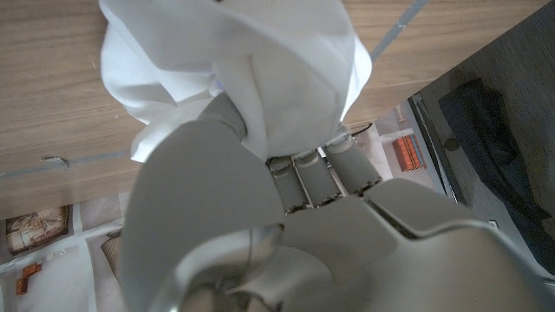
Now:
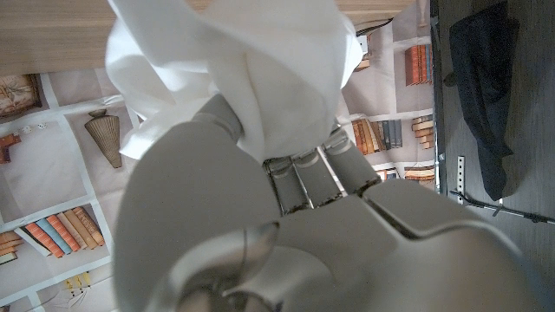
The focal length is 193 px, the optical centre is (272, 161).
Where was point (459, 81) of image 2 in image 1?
[462, 143]
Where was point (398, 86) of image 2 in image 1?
[395, 172]
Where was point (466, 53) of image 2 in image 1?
[459, 121]
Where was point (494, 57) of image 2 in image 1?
[488, 122]
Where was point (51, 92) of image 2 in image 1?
[78, 219]
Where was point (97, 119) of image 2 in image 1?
[113, 239]
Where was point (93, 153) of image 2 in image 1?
[103, 275]
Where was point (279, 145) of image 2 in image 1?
moved
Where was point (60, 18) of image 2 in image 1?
[95, 175]
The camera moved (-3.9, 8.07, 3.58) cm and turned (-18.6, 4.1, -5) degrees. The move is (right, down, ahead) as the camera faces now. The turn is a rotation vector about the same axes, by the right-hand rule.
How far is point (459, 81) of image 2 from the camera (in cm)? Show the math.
Match in image 1: (462, 143)
Lens distortion: small, but non-square pixels can throw off triangulation
Depth ~ 145.4 cm
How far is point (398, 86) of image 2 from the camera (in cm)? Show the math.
Match in image 1: (395, 172)
Lens distortion: small, but non-square pixels can throw off triangulation
Depth ~ 63.4 cm
